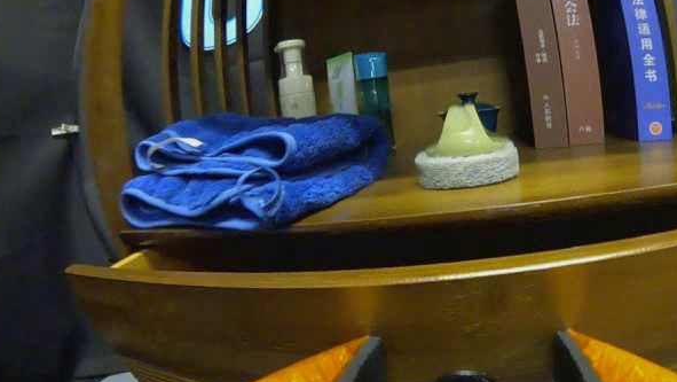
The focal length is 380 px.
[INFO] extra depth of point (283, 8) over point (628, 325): 44.0 centimeters
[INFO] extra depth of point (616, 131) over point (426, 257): 12.9 centimeters
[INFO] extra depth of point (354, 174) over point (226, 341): 11.9 centimeters
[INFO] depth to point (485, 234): 18.5 centimeters
